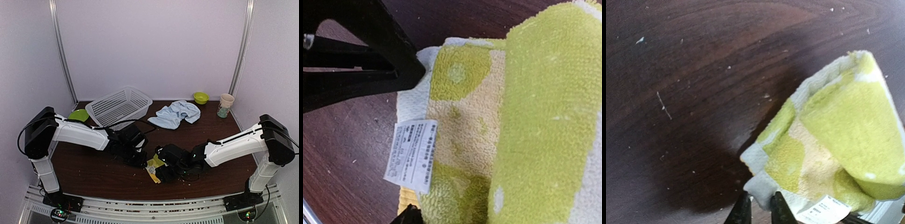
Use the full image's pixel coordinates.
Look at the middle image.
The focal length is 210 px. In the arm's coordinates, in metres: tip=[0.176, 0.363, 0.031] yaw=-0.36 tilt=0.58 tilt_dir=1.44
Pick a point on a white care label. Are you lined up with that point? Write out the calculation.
White care label: pixel (410, 155)
Where the gripper would land: (486, 216)
Error right in the image ≈ -0.033 m
Error up in the image ≈ 0.031 m
Image right, in the arm's axes = (cos(yaw), sin(yaw)) = (cos(-0.36), sin(-0.36)) = (0.936, -0.352)
Image up, in the arm's axes = (-sin(yaw), cos(yaw)) = (0.352, 0.936)
Move = error right × image right + error up × image up = -0.033 × (0.936, -0.352) + 0.031 × (0.352, 0.936) = (-0.020, 0.041) m
Target = tip + move = (0.176, 0.363) + (-0.020, 0.041) = (0.156, 0.404) m
Length of the move = √((-0.020)² + 0.041²) = 0.046 m
Lined up (within 0.02 m)? 0.046 ≥ 0.02, so no
